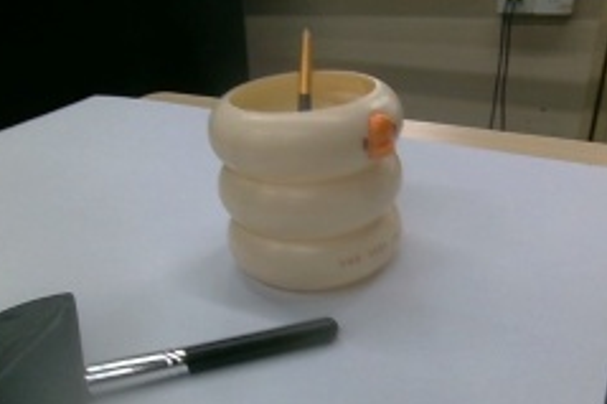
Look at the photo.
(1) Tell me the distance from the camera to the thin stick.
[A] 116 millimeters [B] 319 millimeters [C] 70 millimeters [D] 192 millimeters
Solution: B
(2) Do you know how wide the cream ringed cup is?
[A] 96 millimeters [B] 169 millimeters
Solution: A
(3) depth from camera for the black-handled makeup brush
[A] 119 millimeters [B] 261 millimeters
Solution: B
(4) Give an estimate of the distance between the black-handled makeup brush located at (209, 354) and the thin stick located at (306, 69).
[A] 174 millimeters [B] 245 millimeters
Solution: A
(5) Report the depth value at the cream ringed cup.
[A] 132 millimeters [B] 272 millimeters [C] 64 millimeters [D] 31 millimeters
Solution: B
